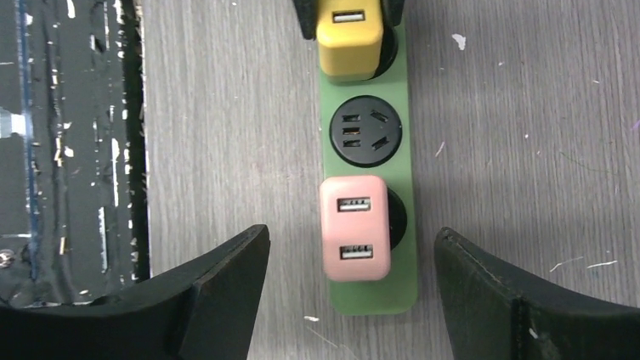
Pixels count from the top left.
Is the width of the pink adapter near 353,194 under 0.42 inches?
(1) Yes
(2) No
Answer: (2)
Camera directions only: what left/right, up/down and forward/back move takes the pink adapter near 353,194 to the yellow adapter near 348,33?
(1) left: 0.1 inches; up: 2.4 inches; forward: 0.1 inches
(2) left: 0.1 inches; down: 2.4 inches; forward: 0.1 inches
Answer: (1)
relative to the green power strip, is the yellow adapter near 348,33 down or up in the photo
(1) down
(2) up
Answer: (2)
